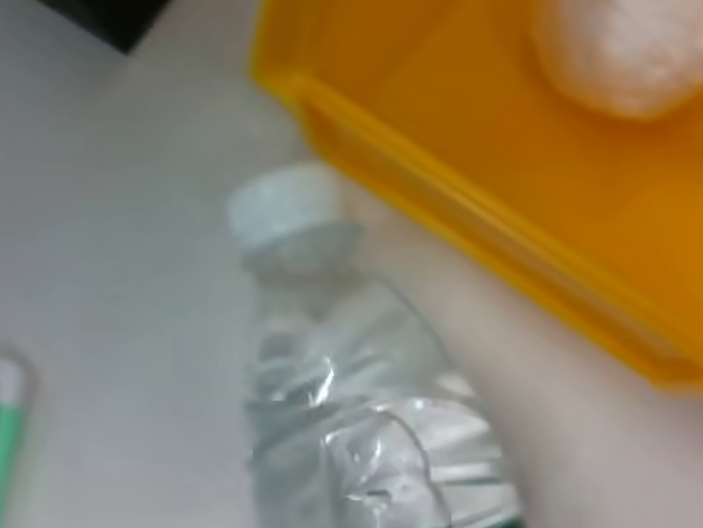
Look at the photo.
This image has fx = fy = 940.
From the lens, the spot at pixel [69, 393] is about 27 cm away.
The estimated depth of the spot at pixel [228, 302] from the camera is 28 cm.
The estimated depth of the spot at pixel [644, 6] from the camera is 24 cm.
